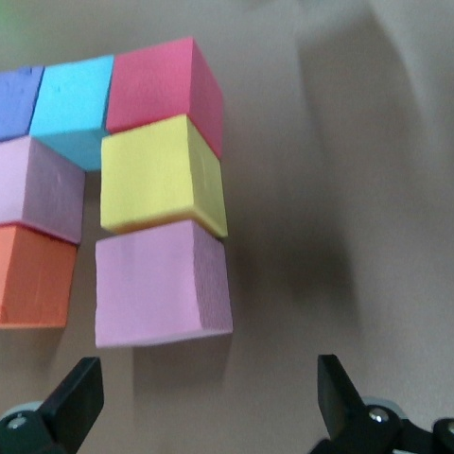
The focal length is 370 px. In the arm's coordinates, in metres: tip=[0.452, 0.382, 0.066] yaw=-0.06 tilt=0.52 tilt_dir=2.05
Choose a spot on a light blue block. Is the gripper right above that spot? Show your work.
Light blue block: at (69, 115)
Going straight down, the gripper lands at: (248, 357)
Gap right in the picture: about -0.107 m
Gap up in the picture: about 0.160 m
Picture right, in the arm's axes = (cos(yaw), sin(yaw)) = (cos(-0.06), sin(-0.06)) = (0.998, -0.060)
Picture up, in the arm's axes = (-sin(yaw), cos(yaw)) = (0.060, 0.998)
Move = gap right * picture right + gap up * picture up = -0.107 * (0.998, -0.060) + 0.160 * (0.060, 0.998) = (-0.097, 0.166) m
Target = tip + move = (0.452, 0.382) + (-0.097, 0.166) = (0.355, 0.548) m
Length of the move = sqrt((-0.097)^2 + 0.166^2) = 0.192 m
Lined up (within 0.02 m)? 0.192 >= 0.02, so no
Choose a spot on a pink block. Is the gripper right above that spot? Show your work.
Pink block: at (164, 80)
Going straight down, the gripper lands at: (248, 357)
Gap right in the picture: about -0.035 m
Gap up in the picture: about 0.169 m
Picture right, in the arm's axes = (cos(yaw), sin(yaw)) = (cos(-0.06), sin(-0.06)) = (0.998, -0.060)
Picture up, in the arm's axes = (-sin(yaw), cos(yaw)) = (0.060, 0.998)
Move = gap right * picture right + gap up * picture up = -0.035 * (0.998, -0.060) + 0.169 * (0.060, 0.998) = (-0.025, 0.171) m
Target = tip + move = (0.452, 0.382) + (-0.025, 0.171) = (0.427, 0.553) m
Length of the move = sqrt((-0.025)^2 + 0.171^2) = 0.173 m
Lined up (within 0.02 m)? 0.173 >= 0.02, so no
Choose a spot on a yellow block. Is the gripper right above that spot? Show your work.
Yellow block: at (162, 179)
Going straight down, the gripper lands at: (248, 357)
Gap right in the picture: about -0.031 m
Gap up in the picture: about 0.097 m
Picture right, in the arm's axes = (cos(yaw), sin(yaw)) = (cos(-0.06), sin(-0.06)) = (0.998, -0.060)
Picture up, in the arm's axes = (-sin(yaw), cos(yaw)) = (0.060, 0.998)
Move = gap right * picture right + gap up * picture up = -0.031 * (0.998, -0.060) + 0.097 * (0.060, 0.998) = (-0.025, 0.099) m
Target = tip + move = (0.452, 0.382) + (-0.025, 0.099) = (0.427, 0.481) m
Length of the move = sqrt((-0.025)^2 + 0.099^2) = 0.102 m
Lined up (within 0.02 m)? 0.102 >= 0.02, so no
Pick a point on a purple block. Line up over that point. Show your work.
Purple block: at (162, 284)
Going straight down, the gripper lands at: (248, 357)
Gap right in the picture: about -0.029 m
Gap up in the picture: about 0.038 m
Picture right, in the arm's axes = (cos(yaw), sin(yaw)) = (cos(-0.06), sin(-0.06)) = (0.998, -0.060)
Picture up, in the arm's axes = (-sin(yaw), cos(yaw)) = (0.060, 0.998)
Move = gap right * picture right + gap up * picture up = -0.029 * (0.998, -0.060) + 0.038 * (0.060, 0.998) = (-0.027, 0.040) m
Target = tip + move = (0.452, 0.382) + (-0.027, 0.040) = (0.425, 0.422) m
Length of the move = sqrt((-0.027)^2 + 0.040^2) = 0.048 m
Lined up already (within 0.02 m)? 0.048 >= 0.02, so no
